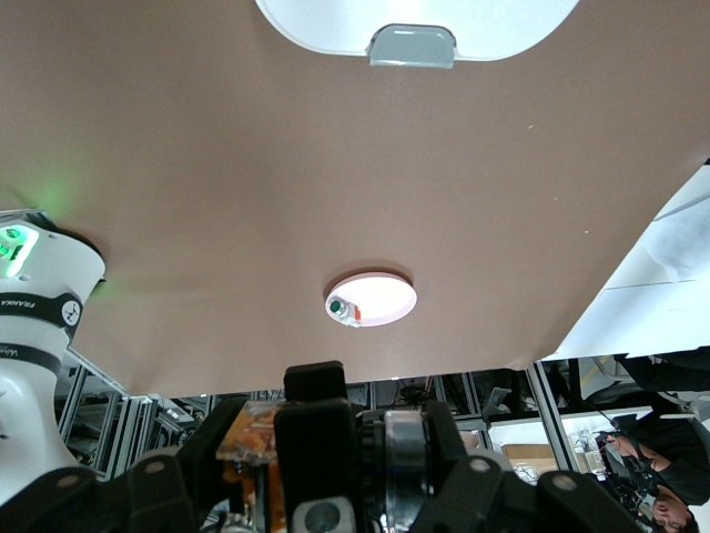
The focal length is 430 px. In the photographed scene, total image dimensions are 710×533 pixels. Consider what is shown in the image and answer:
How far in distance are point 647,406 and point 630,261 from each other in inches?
51.18

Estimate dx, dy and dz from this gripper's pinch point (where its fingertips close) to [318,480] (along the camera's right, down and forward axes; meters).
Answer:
(-0.001, -0.003, -0.042)

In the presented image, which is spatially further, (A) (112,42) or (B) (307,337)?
(B) (307,337)

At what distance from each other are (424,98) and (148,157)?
0.359 meters

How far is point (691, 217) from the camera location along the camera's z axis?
74.9 cm

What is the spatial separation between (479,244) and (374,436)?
671mm

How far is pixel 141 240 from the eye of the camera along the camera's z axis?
2.218ft

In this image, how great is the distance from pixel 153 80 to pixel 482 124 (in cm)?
39.8

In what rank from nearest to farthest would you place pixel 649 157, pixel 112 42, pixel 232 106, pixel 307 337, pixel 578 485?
pixel 578 485
pixel 112 42
pixel 232 106
pixel 649 157
pixel 307 337

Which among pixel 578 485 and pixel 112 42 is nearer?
pixel 578 485

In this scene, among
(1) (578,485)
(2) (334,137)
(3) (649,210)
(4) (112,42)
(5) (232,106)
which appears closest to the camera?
(1) (578,485)

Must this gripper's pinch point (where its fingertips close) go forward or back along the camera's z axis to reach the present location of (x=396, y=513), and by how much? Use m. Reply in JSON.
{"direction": "back", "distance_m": 0.040}

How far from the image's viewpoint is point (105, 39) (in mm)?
434

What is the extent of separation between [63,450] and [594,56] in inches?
32.62

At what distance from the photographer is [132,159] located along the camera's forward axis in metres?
0.553

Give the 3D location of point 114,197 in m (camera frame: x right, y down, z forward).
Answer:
(-0.344, -0.105, 0.602)

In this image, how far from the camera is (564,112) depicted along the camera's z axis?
1.819ft

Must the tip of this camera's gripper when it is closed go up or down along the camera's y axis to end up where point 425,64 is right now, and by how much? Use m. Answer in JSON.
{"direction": "up", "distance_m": 0.216}

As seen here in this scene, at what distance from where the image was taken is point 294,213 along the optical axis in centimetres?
66.1

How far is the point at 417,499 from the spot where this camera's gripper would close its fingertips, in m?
0.049

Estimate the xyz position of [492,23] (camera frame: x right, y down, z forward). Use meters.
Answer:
(0.095, -0.177, 0.304)

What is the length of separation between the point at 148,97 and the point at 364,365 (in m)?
0.837

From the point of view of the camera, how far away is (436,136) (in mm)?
566

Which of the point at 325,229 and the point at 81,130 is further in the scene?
the point at 325,229

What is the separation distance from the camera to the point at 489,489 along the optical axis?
101 millimetres

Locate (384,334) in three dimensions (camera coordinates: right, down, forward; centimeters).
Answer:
(6.0, 14.9, 101.0)

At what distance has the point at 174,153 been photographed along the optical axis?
0.553 m
